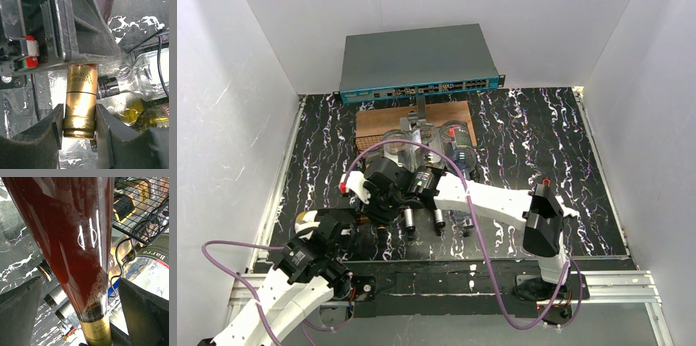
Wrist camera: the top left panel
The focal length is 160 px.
Which is more close to camera, pixel (x=88, y=7) or pixel (x=124, y=103)?
The closer one is pixel (x=88, y=7).
Which is more close to camera, pixel (x=94, y=150) or pixel (x=110, y=44)?
The closer one is pixel (x=110, y=44).
Which is more close to camera, pixel (x=44, y=161) or pixel (x=9, y=116)?
The closer one is pixel (x=44, y=161).
Estimate, in the real 3D scene, the distance from pixel (x=124, y=103) to pixel (x=9, y=116). I need it in cm.
Roughly 23.5 cm in a straight line.
Checking: how far is pixel (x=84, y=72) from my camera right now, in cm?
It's roughly 13.3 cm from the lens.
